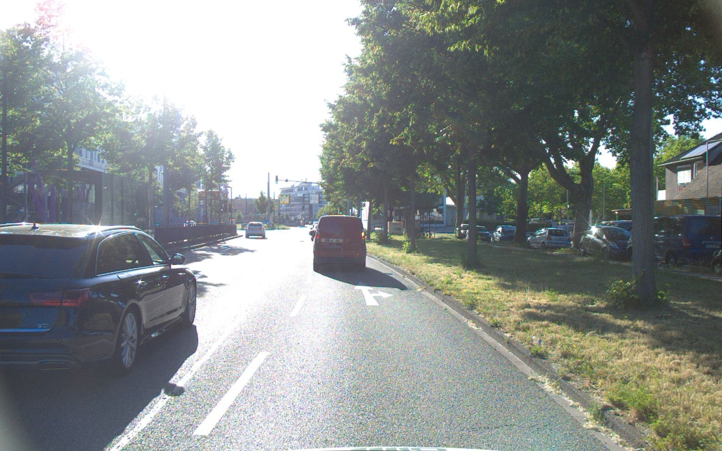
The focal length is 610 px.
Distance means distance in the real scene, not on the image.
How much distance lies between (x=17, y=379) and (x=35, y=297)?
57 cm

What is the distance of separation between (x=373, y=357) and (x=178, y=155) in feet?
74.5

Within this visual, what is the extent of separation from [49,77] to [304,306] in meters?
10.9

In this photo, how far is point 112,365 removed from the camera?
17.9ft

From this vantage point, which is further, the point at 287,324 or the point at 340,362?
the point at 287,324

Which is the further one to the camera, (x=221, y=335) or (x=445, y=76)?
(x=445, y=76)

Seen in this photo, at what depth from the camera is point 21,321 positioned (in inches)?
176

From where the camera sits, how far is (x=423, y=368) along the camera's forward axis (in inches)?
271

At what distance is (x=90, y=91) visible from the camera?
18069 mm

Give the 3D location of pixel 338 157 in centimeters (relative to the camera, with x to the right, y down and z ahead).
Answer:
(-225, -479, 4761)

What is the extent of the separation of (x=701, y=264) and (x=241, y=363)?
55.5 ft

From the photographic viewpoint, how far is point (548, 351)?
7104 millimetres

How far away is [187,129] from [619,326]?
2245 centimetres

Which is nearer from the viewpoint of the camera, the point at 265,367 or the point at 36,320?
the point at 36,320

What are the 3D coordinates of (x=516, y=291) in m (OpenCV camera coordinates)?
(3.24, 1.44, 13.12)

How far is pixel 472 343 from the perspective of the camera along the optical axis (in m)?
8.52

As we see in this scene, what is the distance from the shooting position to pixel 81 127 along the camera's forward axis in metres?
18.9

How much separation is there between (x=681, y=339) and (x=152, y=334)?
21.6 feet

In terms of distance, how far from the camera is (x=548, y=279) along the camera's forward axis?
50.8 feet

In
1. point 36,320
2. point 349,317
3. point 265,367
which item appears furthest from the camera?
point 349,317

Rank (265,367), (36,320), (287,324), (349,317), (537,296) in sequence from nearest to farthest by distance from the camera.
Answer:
(36,320)
(265,367)
(287,324)
(349,317)
(537,296)

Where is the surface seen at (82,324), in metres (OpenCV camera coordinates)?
(-2.16, 0.74, 4.62)

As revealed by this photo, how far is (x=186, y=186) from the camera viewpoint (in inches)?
1464
